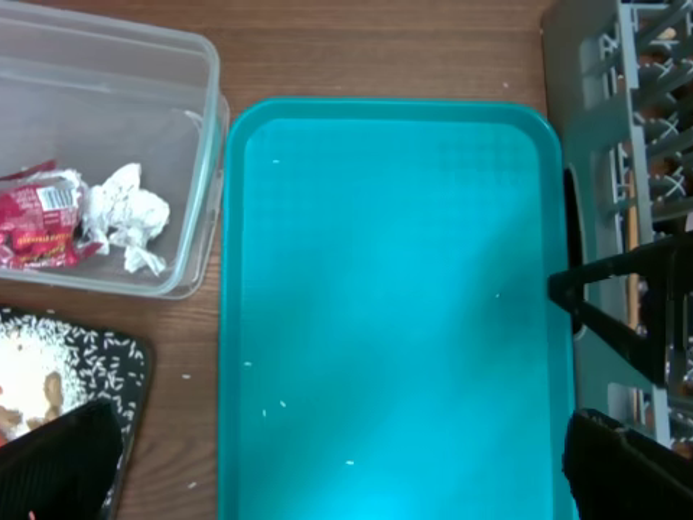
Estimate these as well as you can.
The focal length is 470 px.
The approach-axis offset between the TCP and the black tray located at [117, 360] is 24.6cm.
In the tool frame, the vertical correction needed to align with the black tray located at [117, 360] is 17.7cm down.
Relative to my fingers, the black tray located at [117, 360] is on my left.
